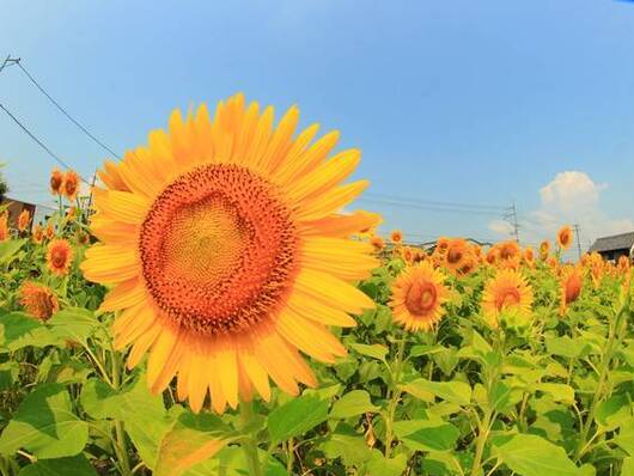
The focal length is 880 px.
Prompt: Is the green leaf at pixel (427, 434) nearer the camera than the green stem at pixel (394, 395), or is it the reverse?
Response: green leaf

